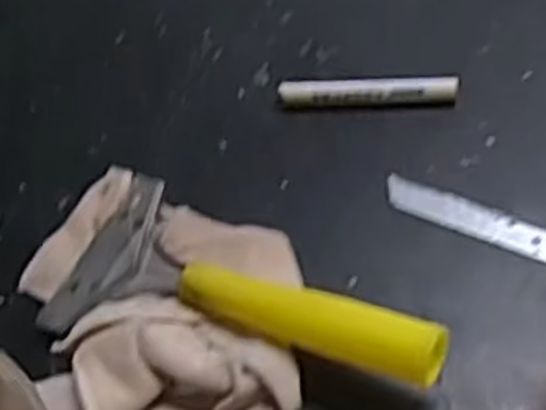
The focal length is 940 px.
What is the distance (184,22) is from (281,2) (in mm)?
68

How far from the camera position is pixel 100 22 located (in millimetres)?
670

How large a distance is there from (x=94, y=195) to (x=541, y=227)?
0.847 feet

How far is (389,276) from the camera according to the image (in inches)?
20.41

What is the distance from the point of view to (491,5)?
2.048ft

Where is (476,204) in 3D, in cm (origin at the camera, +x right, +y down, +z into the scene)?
(11.7, -0.1, 53.6)

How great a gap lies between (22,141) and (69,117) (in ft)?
0.111

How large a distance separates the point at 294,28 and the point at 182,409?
0.930 feet

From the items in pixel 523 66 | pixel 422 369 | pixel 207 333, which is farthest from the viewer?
pixel 523 66

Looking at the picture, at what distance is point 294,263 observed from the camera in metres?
0.514

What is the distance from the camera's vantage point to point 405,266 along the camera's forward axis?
0.521 meters

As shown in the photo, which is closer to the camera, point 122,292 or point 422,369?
point 422,369

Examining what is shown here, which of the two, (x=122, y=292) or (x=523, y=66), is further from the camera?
(x=523, y=66)

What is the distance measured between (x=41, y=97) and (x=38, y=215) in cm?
9.8

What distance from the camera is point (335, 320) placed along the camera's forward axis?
1.483ft

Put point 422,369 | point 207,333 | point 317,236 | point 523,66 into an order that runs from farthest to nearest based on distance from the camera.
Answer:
1. point 523,66
2. point 317,236
3. point 207,333
4. point 422,369

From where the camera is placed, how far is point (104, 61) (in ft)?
2.116

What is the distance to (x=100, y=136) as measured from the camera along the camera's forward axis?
0.608 metres

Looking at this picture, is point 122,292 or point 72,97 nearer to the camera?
point 122,292

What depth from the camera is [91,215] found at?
549mm

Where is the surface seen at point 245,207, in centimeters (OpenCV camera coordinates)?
(-1.6, 0.2, 55.1)

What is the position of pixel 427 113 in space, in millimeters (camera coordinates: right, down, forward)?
(95, -56, 576)

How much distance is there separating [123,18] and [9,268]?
20.9 centimetres
